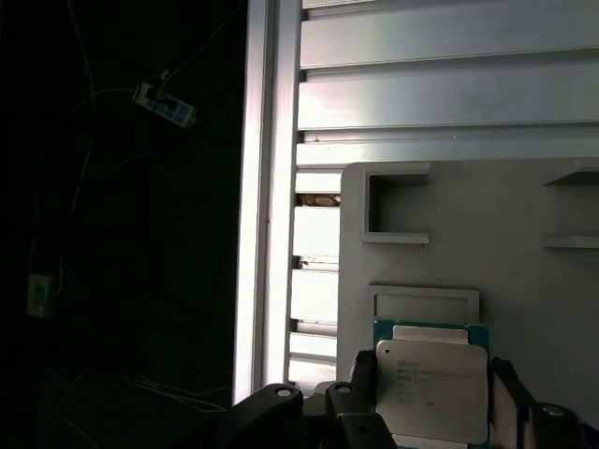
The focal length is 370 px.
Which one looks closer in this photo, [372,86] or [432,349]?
[432,349]

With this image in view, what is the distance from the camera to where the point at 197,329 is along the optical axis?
1.102 m

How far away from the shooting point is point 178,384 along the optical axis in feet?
3.659

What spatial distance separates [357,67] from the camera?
22.0 centimetres

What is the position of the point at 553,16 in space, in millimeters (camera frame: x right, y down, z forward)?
(134, -113, 192)

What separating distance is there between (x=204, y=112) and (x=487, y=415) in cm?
112.4

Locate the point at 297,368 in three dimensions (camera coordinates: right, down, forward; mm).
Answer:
(0, 84, 227)

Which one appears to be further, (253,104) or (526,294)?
(253,104)

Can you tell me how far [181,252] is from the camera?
3.678 feet

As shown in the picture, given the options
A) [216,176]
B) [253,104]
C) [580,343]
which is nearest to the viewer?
[580,343]

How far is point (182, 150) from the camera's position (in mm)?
1125

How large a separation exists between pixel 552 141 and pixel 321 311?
0.513 ft

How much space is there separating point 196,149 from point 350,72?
96.6 cm

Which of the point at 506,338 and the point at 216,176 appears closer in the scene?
the point at 506,338

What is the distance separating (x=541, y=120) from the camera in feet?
0.635

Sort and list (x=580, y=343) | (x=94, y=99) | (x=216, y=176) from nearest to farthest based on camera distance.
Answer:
(x=580, y=343) → (x=216, y=176) → (x=94, y=99)

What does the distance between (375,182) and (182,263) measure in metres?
1.008

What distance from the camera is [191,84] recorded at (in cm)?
112.3

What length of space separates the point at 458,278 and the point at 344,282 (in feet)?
0.201

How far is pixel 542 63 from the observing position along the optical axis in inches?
7.62

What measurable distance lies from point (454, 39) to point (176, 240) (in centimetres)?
103.6

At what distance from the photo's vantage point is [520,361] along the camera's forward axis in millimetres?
190

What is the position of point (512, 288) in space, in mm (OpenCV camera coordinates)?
(112, 30, 192)
